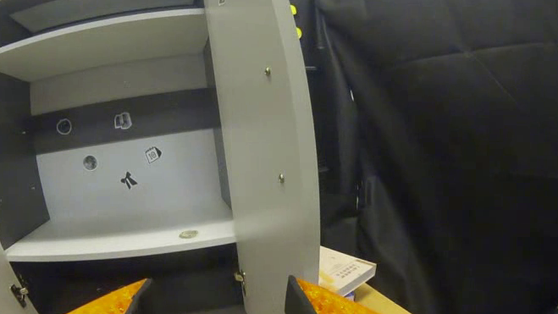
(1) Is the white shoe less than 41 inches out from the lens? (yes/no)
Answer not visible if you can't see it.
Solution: not visible
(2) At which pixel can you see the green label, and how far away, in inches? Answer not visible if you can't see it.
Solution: not visible
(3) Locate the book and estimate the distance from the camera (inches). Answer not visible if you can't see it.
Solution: column 345, row 272, 23.9 inches
